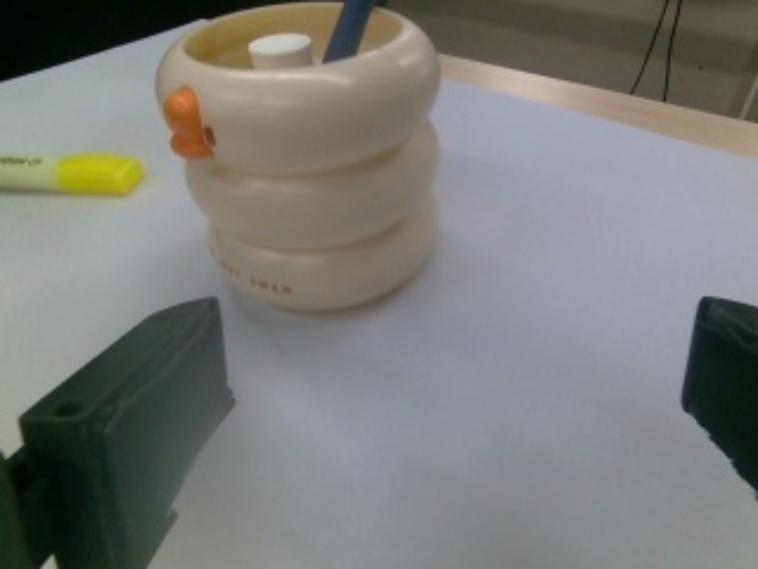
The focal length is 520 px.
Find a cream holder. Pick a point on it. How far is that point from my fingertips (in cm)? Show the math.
Where the fingertips would meet: pixel (449, 313), depth ≈ 11.2 cm
Cream holder: pixel (306, 141), depth ≈ 16.1 cm
Forward = object depth - fingertip depth = 16.1 - 11.2 = 4.9 cm
Right of the fingertips ≈ -4.1 cm
Down from the fingertips ≈ -5.1 cm
Distance = √(forward² + right² + down²) = √(4.9² + (-4.1)² + (-5.1)²) = 8.2 cm
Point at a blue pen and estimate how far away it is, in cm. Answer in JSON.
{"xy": [351, 29], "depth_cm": 19.6}
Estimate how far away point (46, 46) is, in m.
0.71
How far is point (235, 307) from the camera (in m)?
0.22
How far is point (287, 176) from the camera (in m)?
0.17
